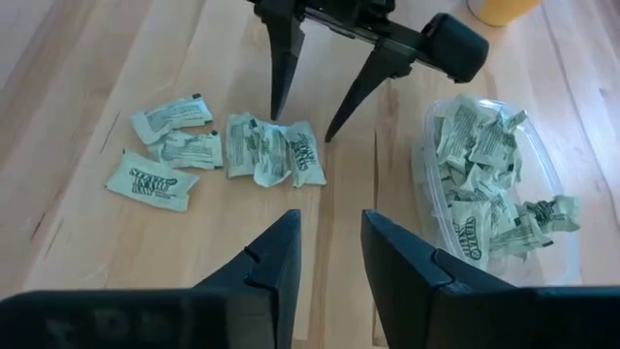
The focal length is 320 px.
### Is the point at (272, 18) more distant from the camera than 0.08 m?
Yes.

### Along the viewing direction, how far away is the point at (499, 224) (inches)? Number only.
8.3

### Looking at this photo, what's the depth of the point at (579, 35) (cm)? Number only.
38.4

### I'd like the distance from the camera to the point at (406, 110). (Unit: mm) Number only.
291

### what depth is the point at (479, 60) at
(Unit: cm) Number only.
19.4

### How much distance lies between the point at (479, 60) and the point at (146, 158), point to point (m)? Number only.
0.230

